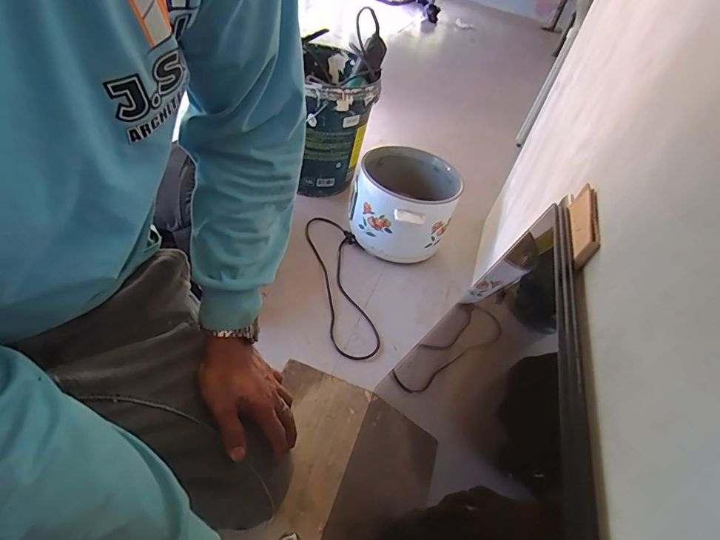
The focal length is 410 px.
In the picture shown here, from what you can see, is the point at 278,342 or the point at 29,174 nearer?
the point at 29,174

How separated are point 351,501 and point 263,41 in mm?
597

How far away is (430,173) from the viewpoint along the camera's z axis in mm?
1037

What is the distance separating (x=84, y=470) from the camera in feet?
0.97

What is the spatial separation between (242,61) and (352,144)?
781mm

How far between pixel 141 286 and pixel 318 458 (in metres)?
0.38

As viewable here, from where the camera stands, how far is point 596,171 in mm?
422

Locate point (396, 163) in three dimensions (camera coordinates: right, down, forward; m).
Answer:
(0.093, -0.275, 1.066)

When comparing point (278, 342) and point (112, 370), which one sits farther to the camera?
point (278, 342)

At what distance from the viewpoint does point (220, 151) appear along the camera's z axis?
0.40 metres

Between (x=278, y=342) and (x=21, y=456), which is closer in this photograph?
(x=21, y=456)

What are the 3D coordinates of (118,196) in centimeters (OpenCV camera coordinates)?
(-16.0, -4.9, 27.4)

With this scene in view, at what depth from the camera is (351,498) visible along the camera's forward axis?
61.4cm

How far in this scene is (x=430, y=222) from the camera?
3.046 ft

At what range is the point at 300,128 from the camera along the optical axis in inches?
16.10

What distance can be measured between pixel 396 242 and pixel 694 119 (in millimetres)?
697

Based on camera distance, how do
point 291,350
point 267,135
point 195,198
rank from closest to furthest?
point 267,135 < point 195,198 < point 291,350

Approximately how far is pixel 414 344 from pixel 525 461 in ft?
1.04

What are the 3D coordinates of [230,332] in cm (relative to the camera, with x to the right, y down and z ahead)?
(-14.4, 7.0, 46.3)

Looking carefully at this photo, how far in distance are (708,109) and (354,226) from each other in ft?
2.60

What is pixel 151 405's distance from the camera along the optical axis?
0.42 metres

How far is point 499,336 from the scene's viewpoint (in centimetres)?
105.8

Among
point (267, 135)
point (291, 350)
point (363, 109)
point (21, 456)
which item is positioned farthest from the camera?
point (363, 109)
